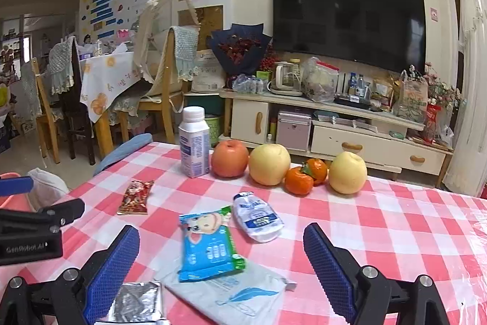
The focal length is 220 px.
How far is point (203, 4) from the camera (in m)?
1.461
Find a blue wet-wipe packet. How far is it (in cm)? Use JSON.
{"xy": [210, 254], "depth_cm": 23.6}
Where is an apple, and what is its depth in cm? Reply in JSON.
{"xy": [231, 153], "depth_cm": 42.3}
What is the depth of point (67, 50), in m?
1.009
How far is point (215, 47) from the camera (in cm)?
138.7
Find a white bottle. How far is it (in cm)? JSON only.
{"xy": [194, 130], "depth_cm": 40.2}
